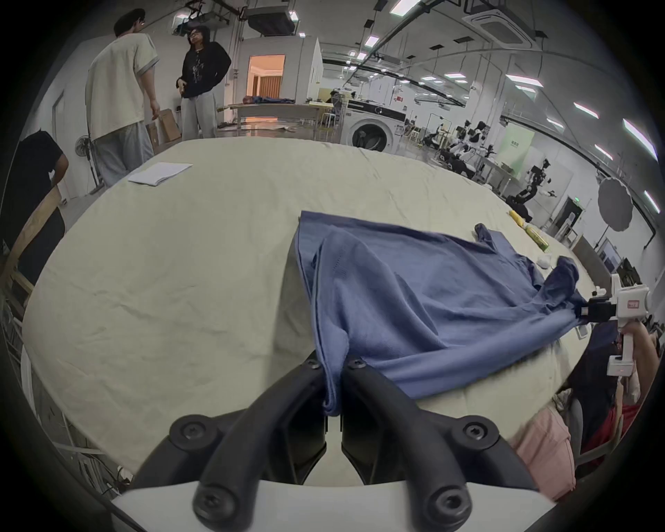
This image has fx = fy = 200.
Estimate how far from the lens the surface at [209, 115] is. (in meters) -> 1.235
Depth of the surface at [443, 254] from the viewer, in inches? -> 12.4
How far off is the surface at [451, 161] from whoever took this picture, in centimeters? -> 380.9
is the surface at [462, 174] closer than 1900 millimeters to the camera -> No.
